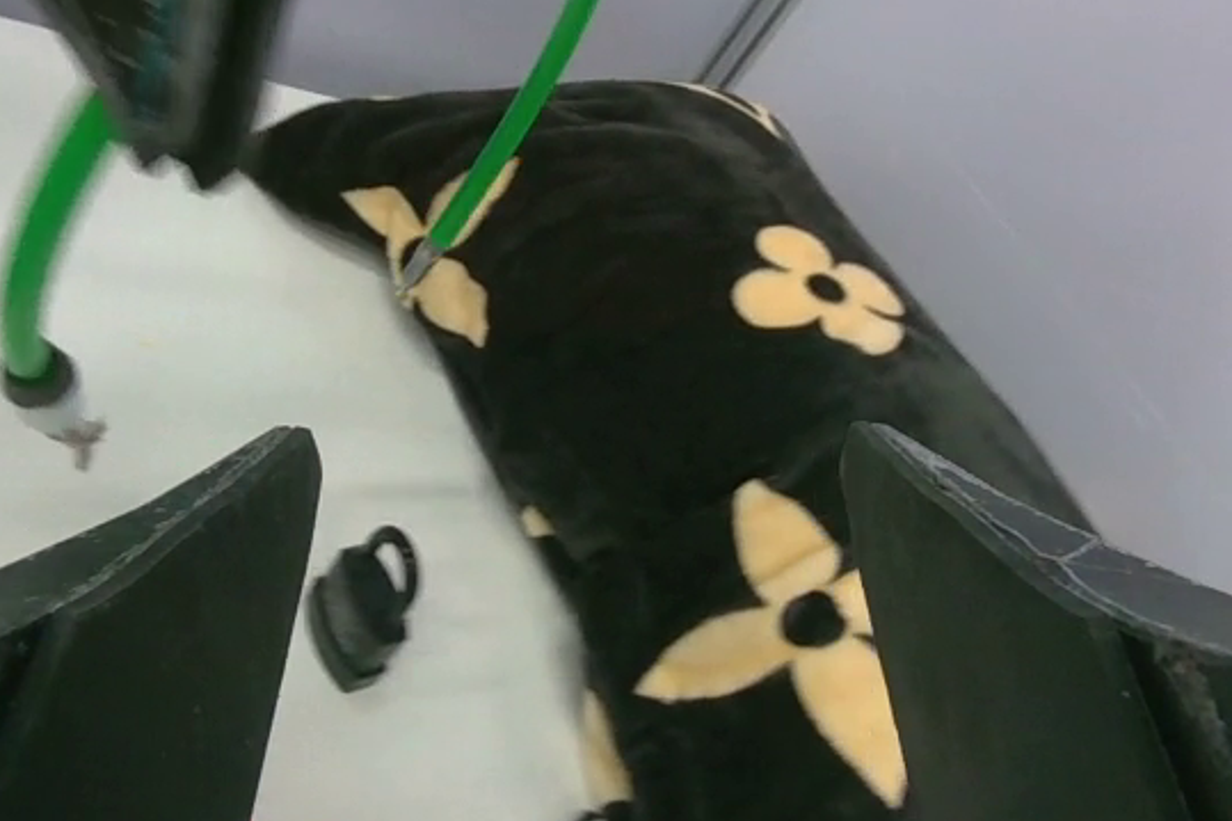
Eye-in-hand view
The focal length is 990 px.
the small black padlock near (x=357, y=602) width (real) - 2 inches
